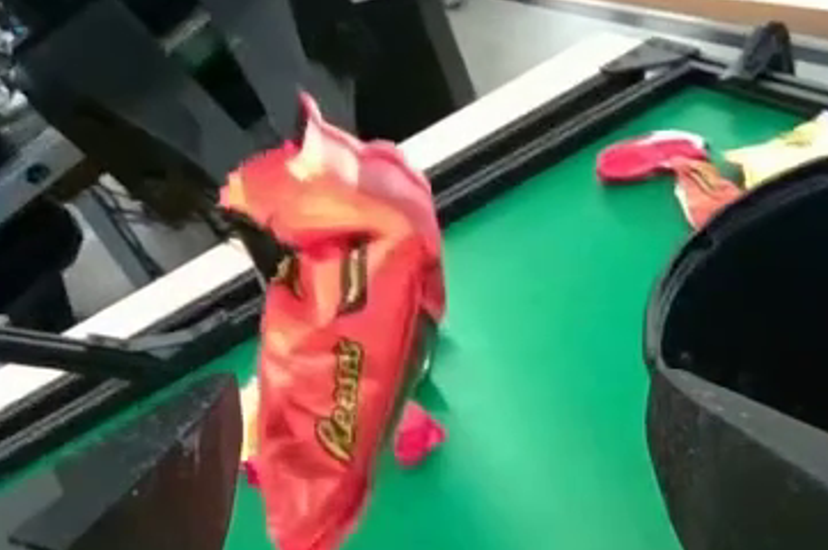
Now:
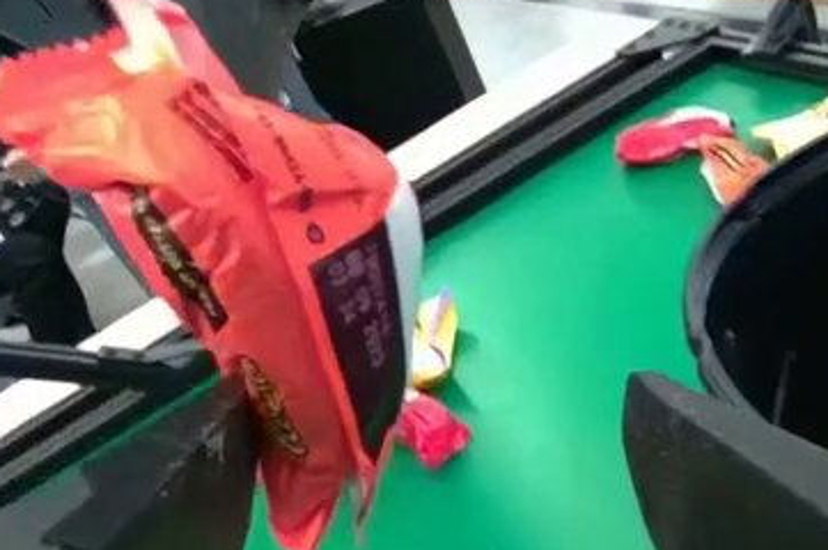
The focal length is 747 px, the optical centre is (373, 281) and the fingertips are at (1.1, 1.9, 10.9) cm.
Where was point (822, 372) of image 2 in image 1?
[773, 389]
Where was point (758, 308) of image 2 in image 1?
[715, 330]
